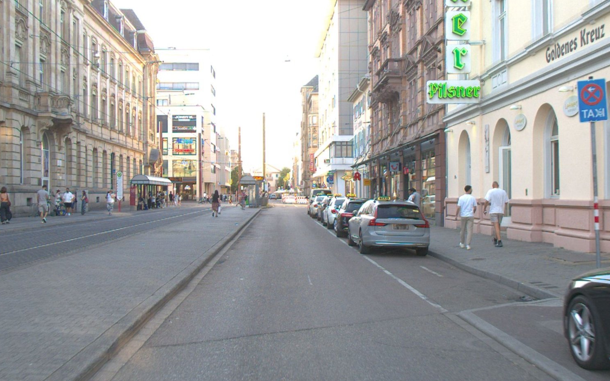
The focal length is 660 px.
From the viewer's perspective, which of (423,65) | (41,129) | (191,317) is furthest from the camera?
(41,129)

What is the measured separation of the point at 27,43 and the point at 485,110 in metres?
31.1

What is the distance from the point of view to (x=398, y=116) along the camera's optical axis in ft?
134

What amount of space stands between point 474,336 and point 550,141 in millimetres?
12787

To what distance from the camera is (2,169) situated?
38.6m

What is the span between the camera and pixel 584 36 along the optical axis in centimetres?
1617

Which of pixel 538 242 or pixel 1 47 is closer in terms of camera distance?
pixel 538 242

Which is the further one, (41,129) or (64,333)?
(41,129)

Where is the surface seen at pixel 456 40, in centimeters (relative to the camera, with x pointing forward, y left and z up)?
(2383, -546, 513)

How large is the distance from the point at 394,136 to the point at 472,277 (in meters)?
29.1

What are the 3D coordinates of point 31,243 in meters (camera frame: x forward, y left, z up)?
(20.14, 8.44, -1.55)

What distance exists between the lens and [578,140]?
16.6 metres

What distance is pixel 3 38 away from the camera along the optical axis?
38752mm

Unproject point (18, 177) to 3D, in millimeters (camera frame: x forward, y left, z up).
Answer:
(39571, 17400, 787)

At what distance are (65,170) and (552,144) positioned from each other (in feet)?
126

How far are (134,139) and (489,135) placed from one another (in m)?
59.1

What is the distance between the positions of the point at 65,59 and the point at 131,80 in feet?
84.8

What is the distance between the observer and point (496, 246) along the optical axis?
60.4 ft

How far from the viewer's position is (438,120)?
30635mm

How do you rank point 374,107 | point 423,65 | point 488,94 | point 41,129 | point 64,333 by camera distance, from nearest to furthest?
point 64,333 → point 488,94 → point 423,65 → point 41,129 → point 374,107

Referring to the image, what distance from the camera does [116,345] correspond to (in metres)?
6.24

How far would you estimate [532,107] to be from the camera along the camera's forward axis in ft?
64.0
